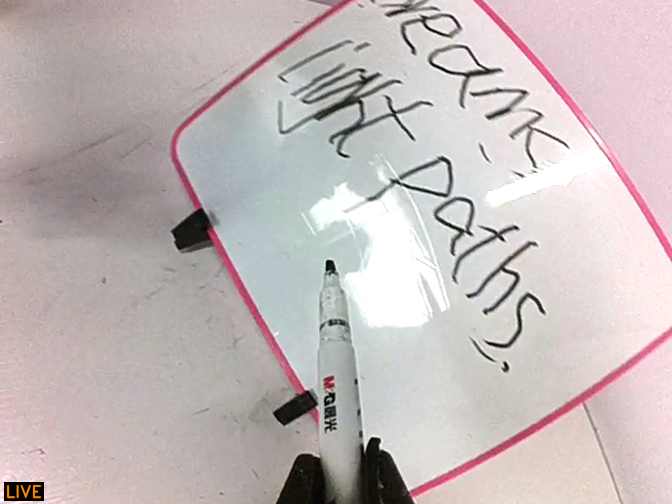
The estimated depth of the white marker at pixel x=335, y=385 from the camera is 0.103 m.
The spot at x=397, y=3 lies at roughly 0.301 m from the camera.
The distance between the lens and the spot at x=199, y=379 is 0.300 m.
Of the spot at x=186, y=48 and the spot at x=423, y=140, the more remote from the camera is the spot at x=186, y=48.
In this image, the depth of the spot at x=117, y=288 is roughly 0.303 m.
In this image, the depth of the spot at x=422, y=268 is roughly 0.287 m.
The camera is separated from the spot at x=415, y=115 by 0.294 m.
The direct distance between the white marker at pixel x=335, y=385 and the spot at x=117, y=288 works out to 0.259 m.
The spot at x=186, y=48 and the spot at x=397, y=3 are 0.300 m apart.
